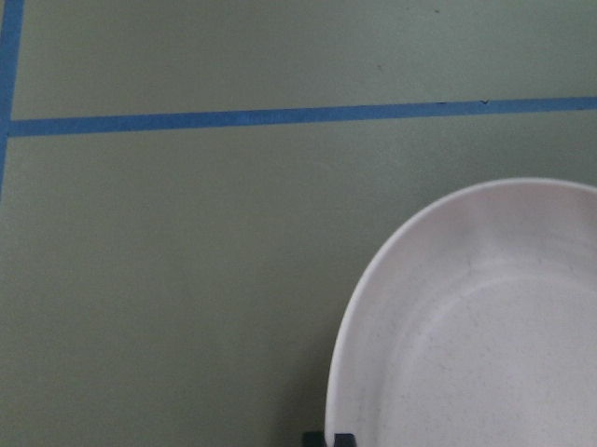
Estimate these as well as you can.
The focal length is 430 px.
Input: Please tell me whether the point at [145, 47] or the point at [72, 429] is farther from the camera. Use a full sentence.
Output: Of the point at [145, 47] and the point at [72, 429], the one farther from the camera is the point at [145, 47].
Input: please estimate depth for the point at [9, 242]
Round it. Use a full sentence.
Output: Measured from the camera, the point at [9, 242] is 8 in away.
Input: Does the point at [344, 225] fall at a range of less than 10 in from the camera?
Output: yes
Input: How much farther than the point at [349, 318] is the point at [359, 95] from the camera? Round it. Use a full sentence.
Output: The depth gap between the point at [349, 318] and the farther point at [359, 95] is 3 in.
Input: Give me the depth of the point at [492, 400]. Round it. Use a full sentence.
Output: Seen from the camera, the point at [492, 400] lies at a depth of 8 in.
Input: Estimate the true distance between the point at [359, 95] and the point at [72, 429]. Round it. Use a full sentence.
Output: The point at [72, 429] lies at a distance from the point at [359, 95] of about 9 in.
